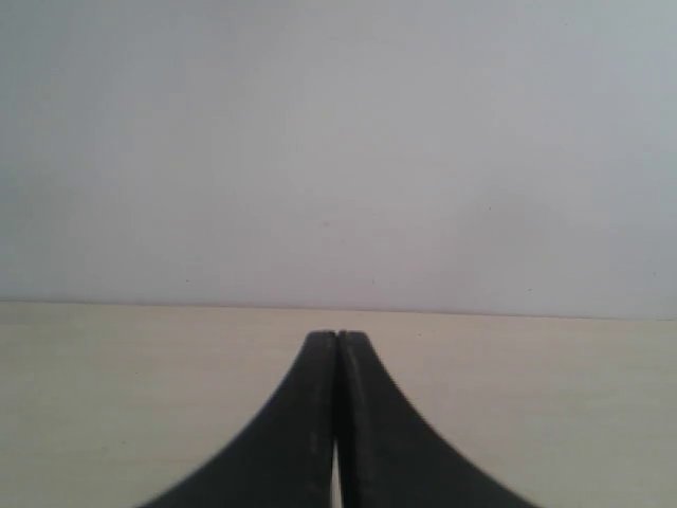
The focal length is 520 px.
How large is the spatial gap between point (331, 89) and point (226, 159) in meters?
0.147

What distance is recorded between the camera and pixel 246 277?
0.678 metres

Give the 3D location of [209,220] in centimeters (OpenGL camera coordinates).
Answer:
(-15.5, 1.2, -63.8)

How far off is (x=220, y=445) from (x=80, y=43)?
41.8 cm

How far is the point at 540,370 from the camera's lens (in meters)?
0.603

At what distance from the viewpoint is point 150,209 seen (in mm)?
619

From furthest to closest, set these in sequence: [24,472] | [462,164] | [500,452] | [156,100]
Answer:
[462,164], [156,100], [500,452], [24,472]

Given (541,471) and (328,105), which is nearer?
(541,471)

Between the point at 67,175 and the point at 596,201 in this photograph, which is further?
the point at 596,201

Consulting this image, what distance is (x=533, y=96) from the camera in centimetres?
63.1

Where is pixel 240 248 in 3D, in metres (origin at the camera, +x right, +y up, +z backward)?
(-0.122, -0.022, -0.660)

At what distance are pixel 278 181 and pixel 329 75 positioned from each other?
138mm

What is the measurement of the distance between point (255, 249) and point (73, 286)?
223 millimetres

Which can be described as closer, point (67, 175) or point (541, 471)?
point (541, 471)

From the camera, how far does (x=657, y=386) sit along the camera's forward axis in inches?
23.49

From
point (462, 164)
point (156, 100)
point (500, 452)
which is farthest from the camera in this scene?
point (462, 164)

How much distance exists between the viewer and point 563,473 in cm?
44.4

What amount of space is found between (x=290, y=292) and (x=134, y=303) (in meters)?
0.197

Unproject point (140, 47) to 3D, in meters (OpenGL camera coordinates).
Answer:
(-0.206, 0.192, -0.550)

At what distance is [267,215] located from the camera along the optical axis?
64.9 centimetres

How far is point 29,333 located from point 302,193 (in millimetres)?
342

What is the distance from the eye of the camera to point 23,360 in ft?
1.741

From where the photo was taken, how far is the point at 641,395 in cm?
57.6
